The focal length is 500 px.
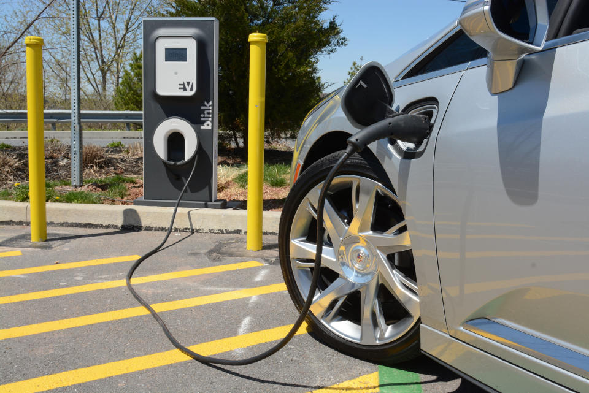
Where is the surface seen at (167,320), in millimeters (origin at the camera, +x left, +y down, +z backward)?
(716, 697, -2834)

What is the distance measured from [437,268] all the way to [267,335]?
1.20m

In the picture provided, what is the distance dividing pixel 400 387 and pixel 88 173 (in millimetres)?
6308

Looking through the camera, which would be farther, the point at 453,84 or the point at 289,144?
the point at 289,144

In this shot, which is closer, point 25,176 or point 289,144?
point 25,176

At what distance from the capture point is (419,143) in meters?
1.85

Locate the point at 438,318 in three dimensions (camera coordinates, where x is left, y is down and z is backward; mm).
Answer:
(-510, 431, -1777)

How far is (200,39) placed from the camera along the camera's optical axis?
16.5ft

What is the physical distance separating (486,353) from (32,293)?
2842 millimetres

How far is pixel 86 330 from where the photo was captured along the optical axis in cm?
270

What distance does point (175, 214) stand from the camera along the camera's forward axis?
491 cm

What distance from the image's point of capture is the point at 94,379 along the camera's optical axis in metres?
2.18

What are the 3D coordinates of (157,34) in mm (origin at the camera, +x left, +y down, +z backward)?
(1378, -1635, -5086)

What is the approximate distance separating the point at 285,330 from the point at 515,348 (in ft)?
4.73

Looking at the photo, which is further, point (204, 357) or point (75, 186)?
point (75, 186)

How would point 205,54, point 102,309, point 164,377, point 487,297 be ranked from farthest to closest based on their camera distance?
point 205,54 > point 102,309 > point 164,377 > point 487,297

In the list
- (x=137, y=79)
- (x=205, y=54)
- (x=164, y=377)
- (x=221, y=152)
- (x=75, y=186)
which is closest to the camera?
(x=164, y=377)

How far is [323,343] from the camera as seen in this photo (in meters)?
2.56

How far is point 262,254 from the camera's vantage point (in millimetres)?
4195

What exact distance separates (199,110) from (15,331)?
10.00ft

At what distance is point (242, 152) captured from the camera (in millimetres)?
10828

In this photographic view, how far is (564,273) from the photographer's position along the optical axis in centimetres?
134

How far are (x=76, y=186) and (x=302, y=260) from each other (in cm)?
461
